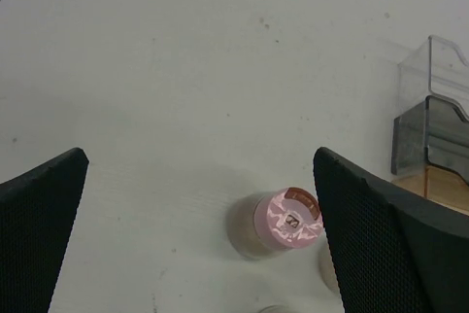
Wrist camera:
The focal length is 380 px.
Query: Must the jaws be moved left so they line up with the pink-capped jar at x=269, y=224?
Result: No.
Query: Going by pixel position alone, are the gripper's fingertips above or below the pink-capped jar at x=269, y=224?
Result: Above.
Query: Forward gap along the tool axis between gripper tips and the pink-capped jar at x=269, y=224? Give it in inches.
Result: Approx. 1.9 in.
